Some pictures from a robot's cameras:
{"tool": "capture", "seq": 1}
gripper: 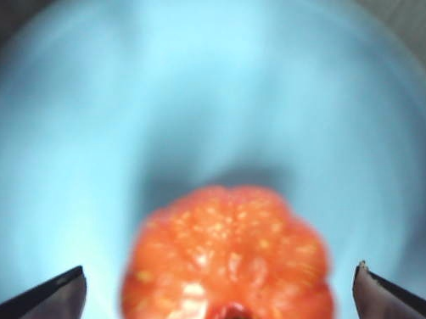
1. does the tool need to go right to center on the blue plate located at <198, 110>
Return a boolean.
false
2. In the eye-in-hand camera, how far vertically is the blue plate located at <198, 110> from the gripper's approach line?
The TCP, moving up or down in the tool frame to center on the blue plate located at <198, 110>, needs to go 4.8 cm up.
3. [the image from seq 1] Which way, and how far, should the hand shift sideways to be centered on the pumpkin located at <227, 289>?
Lining my fingers up with the pumpkin located at <227, 289> takes a sideways move of 0.2 cm right.
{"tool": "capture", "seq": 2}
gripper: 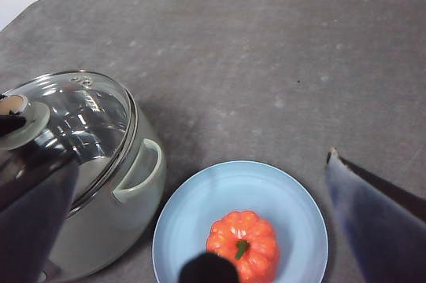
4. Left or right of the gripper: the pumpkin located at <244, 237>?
To reach the pumpkin located at <244, 237>, the hand has to go right.
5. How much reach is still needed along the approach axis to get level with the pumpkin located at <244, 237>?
Depth-wise, along the approach, the pumpkin located at <244, 237> lies in front of the fingers by 17.7 cm.
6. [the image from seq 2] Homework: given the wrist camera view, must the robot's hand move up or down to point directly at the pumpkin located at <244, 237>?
Aiming the end effector at the pumpkin located at <244, 237> requires, in the camera image, a move down.
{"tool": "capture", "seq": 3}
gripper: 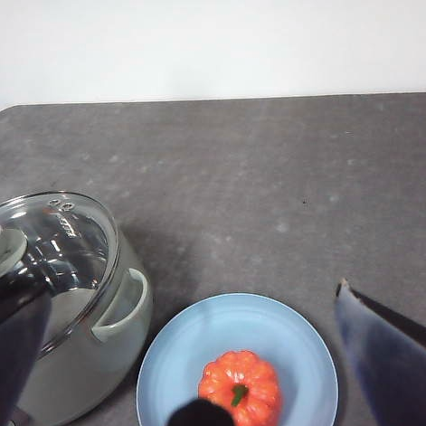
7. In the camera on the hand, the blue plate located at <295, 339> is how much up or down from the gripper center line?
From the hand camera's perspective, the blue plate located at <295, 339> is offset from the gripper centerline by 21.0 cm down.
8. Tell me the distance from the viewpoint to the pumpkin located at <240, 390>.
The camera sees the pumpkin located at <240, 390> at a depth of 36.4 cm.
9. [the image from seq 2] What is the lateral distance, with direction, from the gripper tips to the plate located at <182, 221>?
I need to move sideways to line up with the plate located at <182, 221>, and the move is 2.6 cm left.
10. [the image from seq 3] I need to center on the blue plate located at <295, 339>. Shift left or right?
In the photo, the blue plate located at <295, 339> is found to the right of the gripper.
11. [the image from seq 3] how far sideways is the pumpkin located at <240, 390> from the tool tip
The side offset from the fingertips to the pumpkin located at <240, 390> works out to 4.1 cm right.
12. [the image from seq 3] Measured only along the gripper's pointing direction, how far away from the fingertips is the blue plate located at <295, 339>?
The remaining forward travel before the fingers are even with the blue plate located at <295, 339> is 24.5 cm.
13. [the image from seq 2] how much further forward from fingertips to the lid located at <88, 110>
Projected onto the approach axis, the distance from the fingertips to the lid located at <88, 110> comes to 35.1 cm.
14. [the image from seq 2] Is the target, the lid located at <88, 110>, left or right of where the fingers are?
The lid located at <88, 110> lies to the gripper's left.
